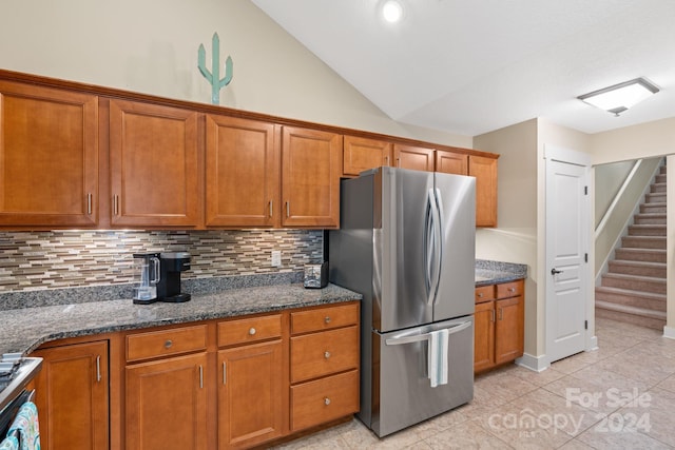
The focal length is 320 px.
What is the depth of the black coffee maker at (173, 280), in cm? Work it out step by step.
Edges: (173, 251), (173, 302)
Real size ≈ 32.4 cm
Size in pixels = 302 − 251 = 51 px
Depth = focal length × real size / size in pixels = 320 × 32.4 / 51 = 203.3 cm
